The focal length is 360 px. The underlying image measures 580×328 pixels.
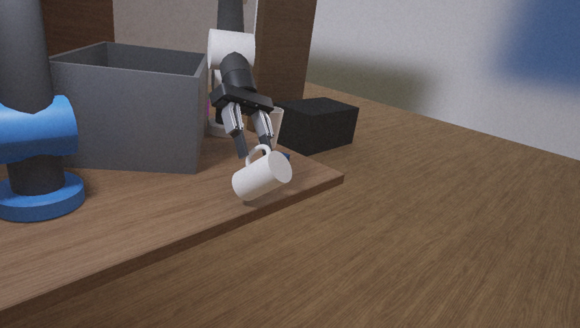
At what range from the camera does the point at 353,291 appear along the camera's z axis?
1.57 metres

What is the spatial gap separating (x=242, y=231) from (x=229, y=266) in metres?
0.29

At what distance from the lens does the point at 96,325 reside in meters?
1.24

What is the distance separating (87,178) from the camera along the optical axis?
28.84 inches

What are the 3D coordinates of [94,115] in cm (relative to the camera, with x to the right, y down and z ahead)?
(-39.9, -10.0, 72.7)

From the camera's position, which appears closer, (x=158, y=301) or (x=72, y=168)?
(x=72, y=168)

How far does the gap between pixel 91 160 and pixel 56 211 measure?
199 millimetres

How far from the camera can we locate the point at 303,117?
2898mm

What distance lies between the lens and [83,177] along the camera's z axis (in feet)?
2.40

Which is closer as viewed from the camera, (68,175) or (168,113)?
(68,175)

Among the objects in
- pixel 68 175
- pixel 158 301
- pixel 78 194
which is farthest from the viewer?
pixel 158 301

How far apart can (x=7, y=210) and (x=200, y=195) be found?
1.014ft

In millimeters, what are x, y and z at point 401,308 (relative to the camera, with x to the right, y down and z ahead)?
(475, 614, 1511)

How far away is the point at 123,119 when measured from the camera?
0.74m

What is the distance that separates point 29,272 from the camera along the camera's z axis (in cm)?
47.7

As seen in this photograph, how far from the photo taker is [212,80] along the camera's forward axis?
1.04 meters

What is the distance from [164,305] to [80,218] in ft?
2.91

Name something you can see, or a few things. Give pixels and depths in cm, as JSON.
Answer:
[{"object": "mug", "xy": [261, 174], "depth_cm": 65.1}]
